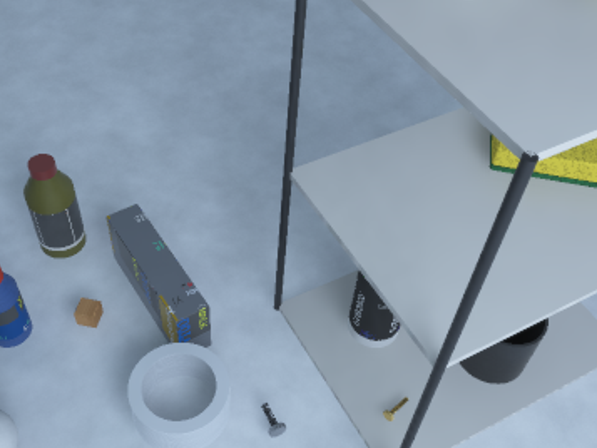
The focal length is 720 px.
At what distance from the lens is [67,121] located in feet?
3.408

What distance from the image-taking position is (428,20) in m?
0.462

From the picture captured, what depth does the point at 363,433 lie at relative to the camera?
29.43 inches

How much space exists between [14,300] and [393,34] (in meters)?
0.504

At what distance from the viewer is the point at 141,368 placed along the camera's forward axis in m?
0.732

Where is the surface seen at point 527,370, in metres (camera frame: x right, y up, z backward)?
(0.252, -0.162, -0.811)

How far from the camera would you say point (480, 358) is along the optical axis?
30.45 inches

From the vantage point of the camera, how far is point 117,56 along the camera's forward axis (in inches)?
45.11

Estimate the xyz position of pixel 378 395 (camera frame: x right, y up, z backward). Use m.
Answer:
(0.085, -0.184, -0.778)

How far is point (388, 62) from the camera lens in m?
1.176

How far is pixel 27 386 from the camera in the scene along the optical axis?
76.1cm

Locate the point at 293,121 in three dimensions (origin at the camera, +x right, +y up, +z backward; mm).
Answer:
(-5, 89, -628)

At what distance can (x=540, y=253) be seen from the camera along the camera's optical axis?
0.633m
